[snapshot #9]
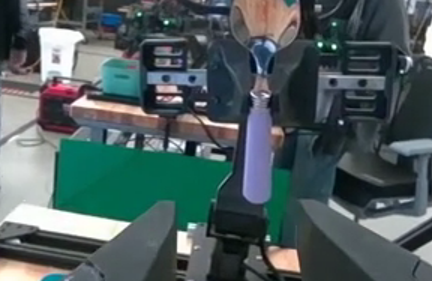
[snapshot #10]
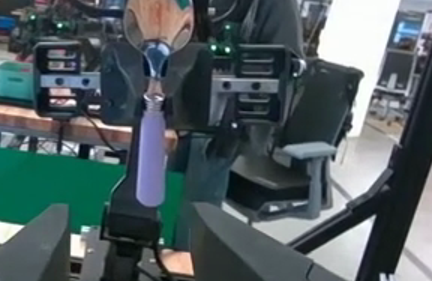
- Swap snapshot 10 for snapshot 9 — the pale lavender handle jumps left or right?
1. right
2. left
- 1
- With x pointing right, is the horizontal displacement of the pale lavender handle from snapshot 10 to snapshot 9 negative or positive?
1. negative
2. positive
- 2
